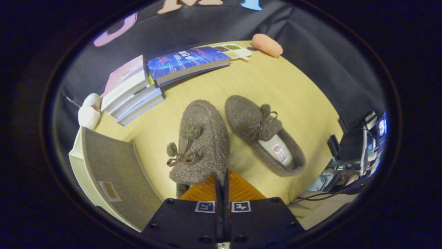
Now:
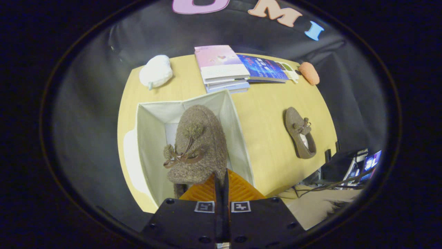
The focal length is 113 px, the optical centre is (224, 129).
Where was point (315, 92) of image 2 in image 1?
[283, 63]
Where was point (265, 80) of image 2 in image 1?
[186, 74]
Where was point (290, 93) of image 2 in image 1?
[238, 76]
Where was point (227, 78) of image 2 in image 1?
[126, 96]
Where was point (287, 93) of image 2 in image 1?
[235, 77]
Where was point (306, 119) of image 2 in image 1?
[264, 107]
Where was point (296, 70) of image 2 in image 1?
[249, 47]
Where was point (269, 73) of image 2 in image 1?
[190, 62]
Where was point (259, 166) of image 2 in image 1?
hidden
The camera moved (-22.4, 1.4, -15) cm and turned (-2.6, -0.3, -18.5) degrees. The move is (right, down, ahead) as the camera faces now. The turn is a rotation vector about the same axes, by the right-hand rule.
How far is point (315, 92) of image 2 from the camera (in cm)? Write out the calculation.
In image 1: (283, 63)
Lens distortion: too large to triangulate
Estimated depth ≈ 54.4 cm
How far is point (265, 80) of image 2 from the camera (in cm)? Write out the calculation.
In image 1: (186, 74)
Lens distortion: too large to triangulate
Estimated depth ≈ 42.5 cm
